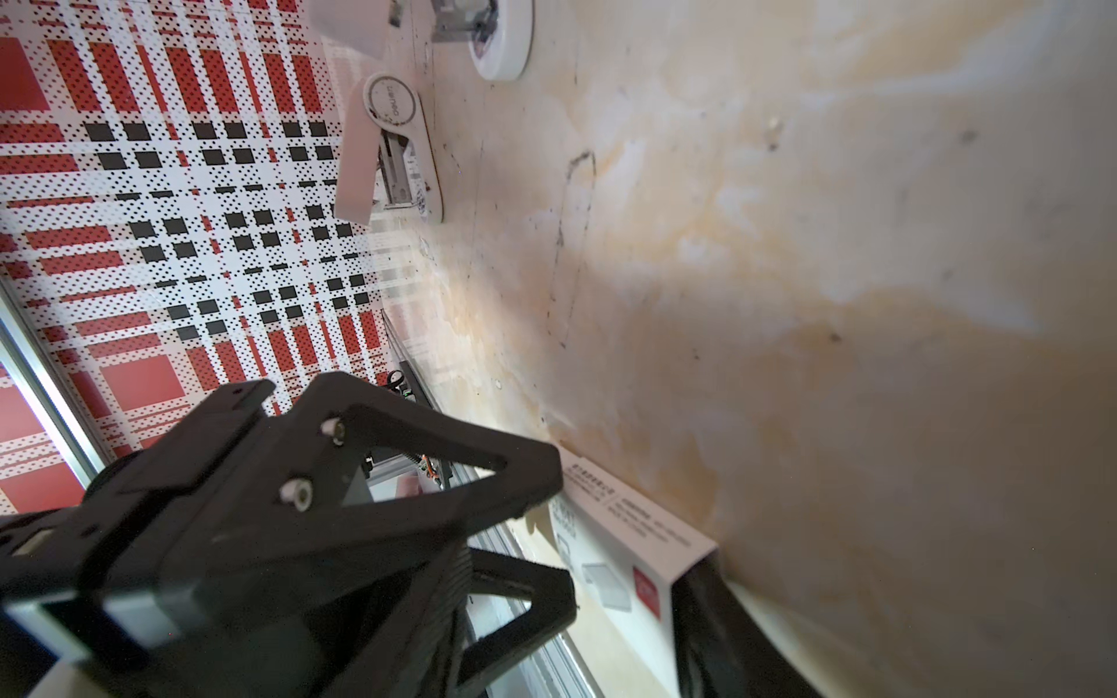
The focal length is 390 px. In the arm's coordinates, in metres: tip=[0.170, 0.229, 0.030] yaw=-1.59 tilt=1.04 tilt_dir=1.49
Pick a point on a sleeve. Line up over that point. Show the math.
Sleeve: at (629, 538)
Spot straight below the gripper: (599, 543)
Gap right in the image ≈ 0.009 m
Gap up in the image ≈ 0.009 m
Image right, in the arm's axes = (cos(yaw), sin(yaw)) = (cos(-1.59), sin(-1.59)) = (-0.019, -1.000)
Image up, in the arm's axes = (-sin(yaw), cos(yaw)) = (1.000, -0.019)
Move = gap right × image right + gap up × image up = 0.009 × (-0.019, -1.000) + 0.009 × (1.000, -0.019) = (0.009, -0.009) m
Goal = tip + move = (0.170, 0.229) + (0.009, -0.009) = (0.179, 0.220) m
Distance to move = √(0.009² + (-0.009)²) = 0.013 m
Lined up already (within 0.02 m)? 0.013 < 0.02, so yes
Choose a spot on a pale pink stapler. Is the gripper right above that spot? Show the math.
Pale pink stapler: at (393, 157)
Spot straight below the gripper: (599, 543)
Gap right in the image ≈ -0.171 m
Gap up in the image ≈ 0.085 m
Image right, in the arm's axes = (cos(yaw), sin(yaw)) = (cos(-1.59), sin(-1.59)) = (-0.019, -1.000)
Image up, in the arm's axes = (-sin(yaw), cos(yaw)) = (1.000, -0.019)
Move = gap right × image right + gap up × image up = -0.171 × (-0.019, -1.000) + 0.085 × (1.000, -0.019) = (0.088, 0.169) m
Goal = tip + move = (0.170, 0.229) + (0.088, 0.169) = (0.258, 0.398) m
Distance to move = √(0.088² + 0.169²) = 0.191 m
Lined up (within 0.02 m)? 0.191 ≥ 0.02, so no
